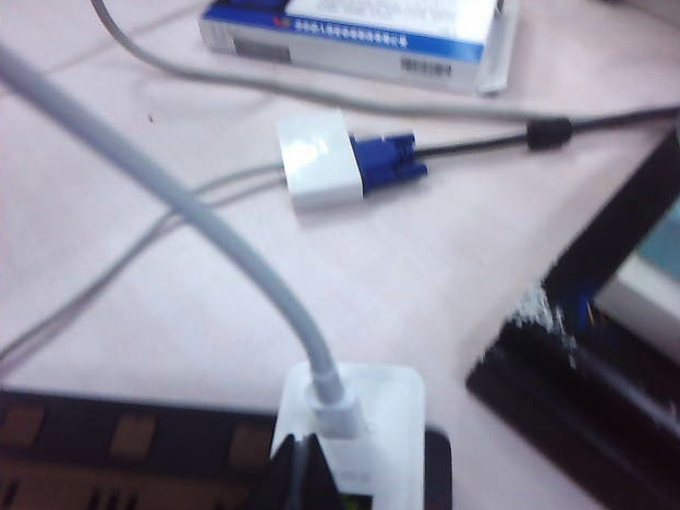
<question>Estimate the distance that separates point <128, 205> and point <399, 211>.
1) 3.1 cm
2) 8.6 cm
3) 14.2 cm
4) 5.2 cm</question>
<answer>3)</answer>
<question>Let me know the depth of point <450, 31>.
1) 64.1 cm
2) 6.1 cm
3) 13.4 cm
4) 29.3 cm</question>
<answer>4)</answer>
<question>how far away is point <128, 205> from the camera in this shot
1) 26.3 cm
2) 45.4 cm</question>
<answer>1)</answer>
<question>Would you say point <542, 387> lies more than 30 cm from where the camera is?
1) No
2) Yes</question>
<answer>1)</answer>
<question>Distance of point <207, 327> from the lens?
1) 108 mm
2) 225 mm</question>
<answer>2)</answer>
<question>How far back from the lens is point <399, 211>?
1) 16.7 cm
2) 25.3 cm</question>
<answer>2)</answer>
